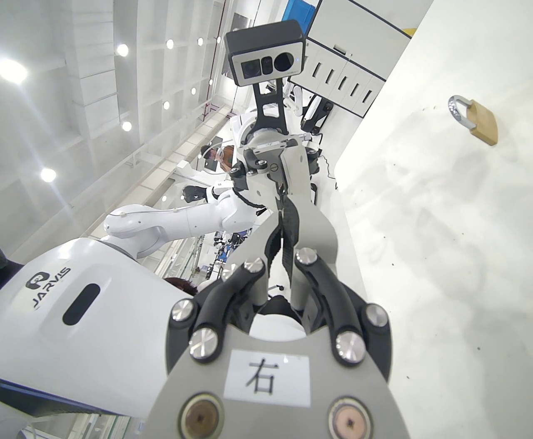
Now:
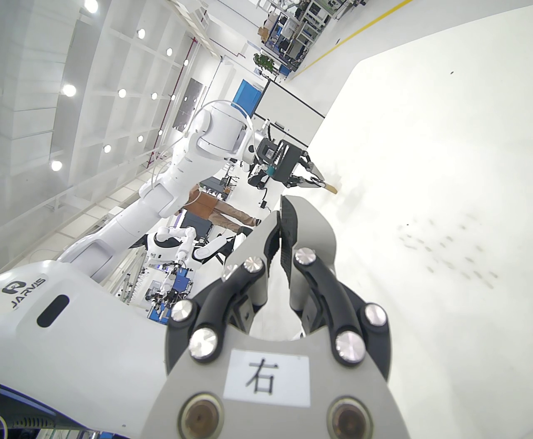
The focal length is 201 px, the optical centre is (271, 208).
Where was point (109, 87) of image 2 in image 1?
[157, 39]
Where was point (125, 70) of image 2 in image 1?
[170, 16]
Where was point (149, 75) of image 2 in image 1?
[194, 16]
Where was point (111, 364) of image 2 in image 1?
[147, 360]
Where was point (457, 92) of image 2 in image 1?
out of view
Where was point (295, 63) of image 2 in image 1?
out of view
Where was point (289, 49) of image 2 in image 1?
out of view
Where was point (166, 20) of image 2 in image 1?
out of view
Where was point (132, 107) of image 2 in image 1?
[181, 58]
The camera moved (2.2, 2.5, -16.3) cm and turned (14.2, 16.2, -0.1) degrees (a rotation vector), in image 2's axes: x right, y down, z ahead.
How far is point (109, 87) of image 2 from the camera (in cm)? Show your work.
Match in image 1: (157, 39)
Lens distortion: too large to triangulate
Estimated depth ≈ 364.5 cm
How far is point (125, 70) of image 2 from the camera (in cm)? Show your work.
Match in image 1: (170, 16)
Lens distortion: too large to triangulate
Estimated depth ≈ 382.9 cm
